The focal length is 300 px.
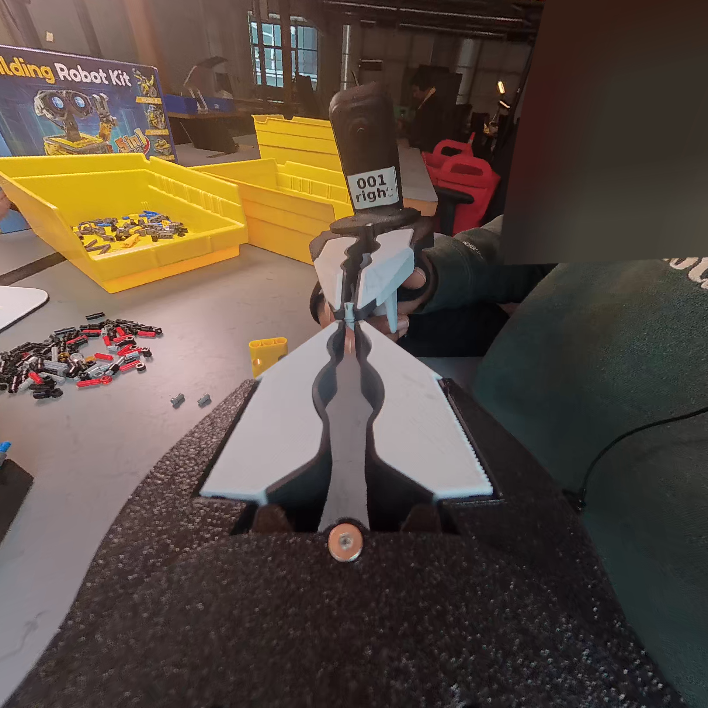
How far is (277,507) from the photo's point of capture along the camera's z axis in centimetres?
6.0

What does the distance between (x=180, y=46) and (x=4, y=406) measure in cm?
452.4

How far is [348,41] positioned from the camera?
4.40 metres

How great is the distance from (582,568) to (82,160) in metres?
0.73

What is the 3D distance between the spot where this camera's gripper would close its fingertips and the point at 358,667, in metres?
0.13

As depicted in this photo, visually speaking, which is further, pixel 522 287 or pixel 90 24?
pixel 90 24

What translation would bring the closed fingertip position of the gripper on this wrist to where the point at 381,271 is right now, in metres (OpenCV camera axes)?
(0.015, -0.030, 0.009)

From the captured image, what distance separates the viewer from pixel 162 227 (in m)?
0.53

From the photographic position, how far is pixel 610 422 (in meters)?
0.17

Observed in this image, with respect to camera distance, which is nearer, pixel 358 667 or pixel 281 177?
pixel 358 667

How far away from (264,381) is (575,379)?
0.661 feet

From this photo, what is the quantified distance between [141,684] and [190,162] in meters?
0.94

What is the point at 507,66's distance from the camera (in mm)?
4556

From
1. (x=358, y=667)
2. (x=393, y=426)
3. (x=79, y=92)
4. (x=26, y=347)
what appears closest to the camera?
(x=358, y=667)

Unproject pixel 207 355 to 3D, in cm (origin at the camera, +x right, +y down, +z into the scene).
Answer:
(-14.8, 0.1, 30.1)

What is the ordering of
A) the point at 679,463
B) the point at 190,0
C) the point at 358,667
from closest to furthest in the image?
the point at 358,667, the point at 679,463, the point at 190,0

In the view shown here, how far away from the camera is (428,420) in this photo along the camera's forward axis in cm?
8.2

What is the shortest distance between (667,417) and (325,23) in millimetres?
6209

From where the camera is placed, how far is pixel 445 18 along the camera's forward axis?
14.110 ft

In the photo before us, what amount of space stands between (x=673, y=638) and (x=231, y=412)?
20.5 cm

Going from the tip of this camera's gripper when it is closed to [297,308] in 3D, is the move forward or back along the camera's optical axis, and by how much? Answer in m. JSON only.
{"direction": "forward", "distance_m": 0.232}

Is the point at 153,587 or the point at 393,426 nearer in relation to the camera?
the point at 153,587

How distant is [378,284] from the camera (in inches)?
6.15

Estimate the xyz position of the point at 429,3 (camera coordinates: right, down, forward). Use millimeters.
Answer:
(1057, -4918, 4163)

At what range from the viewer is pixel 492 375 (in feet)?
0.87

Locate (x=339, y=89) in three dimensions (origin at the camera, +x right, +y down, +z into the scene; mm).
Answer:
(-230, -4083, 4578)

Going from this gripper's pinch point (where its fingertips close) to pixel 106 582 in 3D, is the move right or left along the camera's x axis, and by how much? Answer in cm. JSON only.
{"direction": "left", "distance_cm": 4.2}
